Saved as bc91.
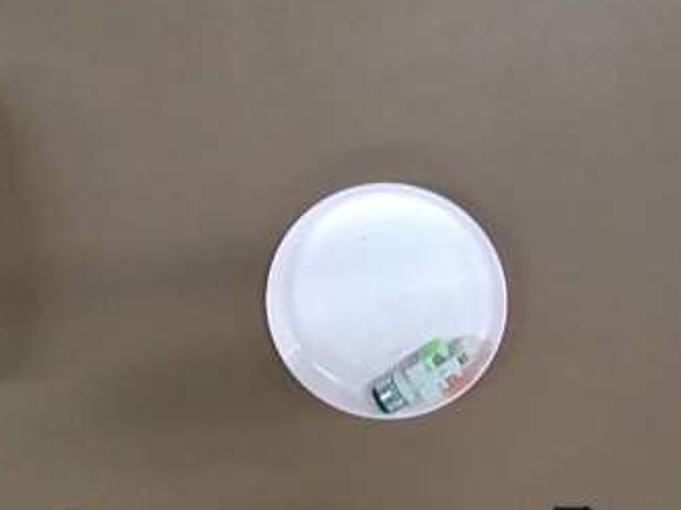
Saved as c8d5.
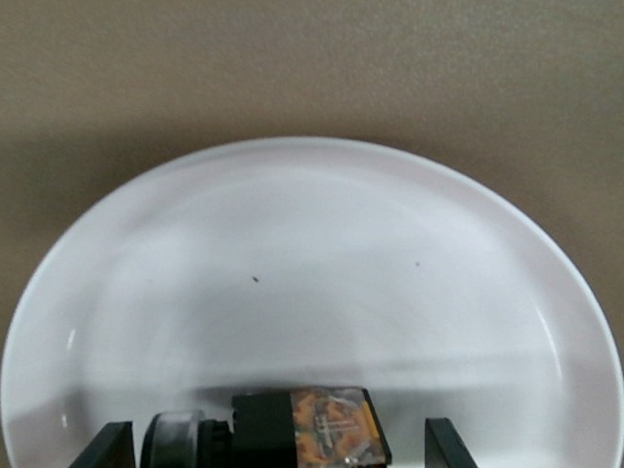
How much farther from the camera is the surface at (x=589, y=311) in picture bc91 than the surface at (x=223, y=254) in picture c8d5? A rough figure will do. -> 46 cm
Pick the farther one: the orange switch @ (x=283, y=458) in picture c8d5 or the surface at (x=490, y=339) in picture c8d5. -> the surface at (x=490, y=339) in picture c8d5
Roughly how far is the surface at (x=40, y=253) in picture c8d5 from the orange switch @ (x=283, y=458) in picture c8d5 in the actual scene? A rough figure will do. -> 10 cm
